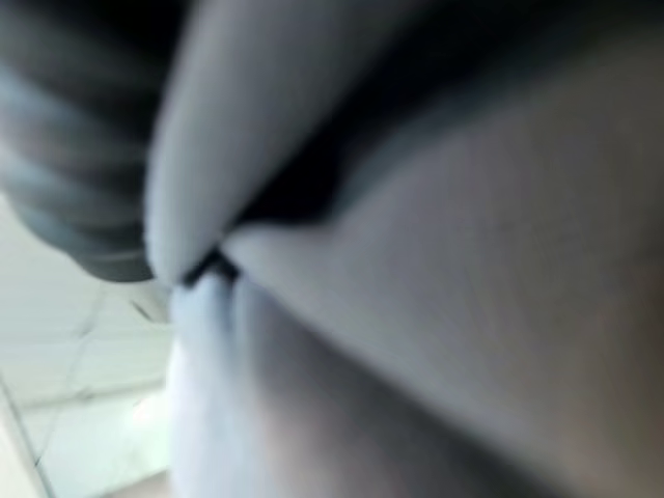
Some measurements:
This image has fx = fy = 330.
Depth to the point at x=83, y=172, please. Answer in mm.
66 mm.

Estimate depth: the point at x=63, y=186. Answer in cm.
6.9 cm.

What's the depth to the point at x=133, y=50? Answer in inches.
2.0 in.

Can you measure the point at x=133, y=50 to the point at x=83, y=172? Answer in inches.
1.1 in.

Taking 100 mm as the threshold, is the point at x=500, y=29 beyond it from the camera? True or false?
False.

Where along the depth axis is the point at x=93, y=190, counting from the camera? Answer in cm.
6.8 cm.

